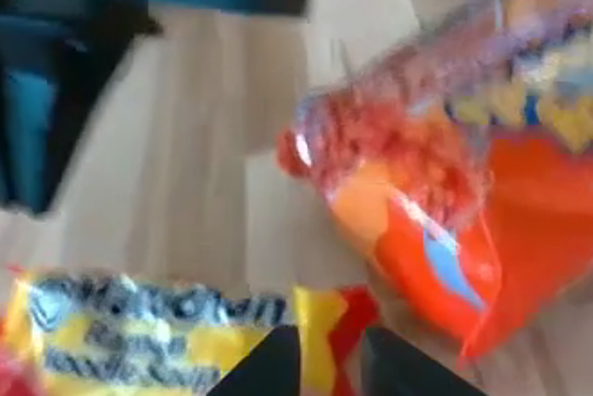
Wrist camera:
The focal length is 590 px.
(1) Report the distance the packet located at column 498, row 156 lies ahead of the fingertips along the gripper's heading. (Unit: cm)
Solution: 6.9 centimetres
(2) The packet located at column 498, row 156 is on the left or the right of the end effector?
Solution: Right
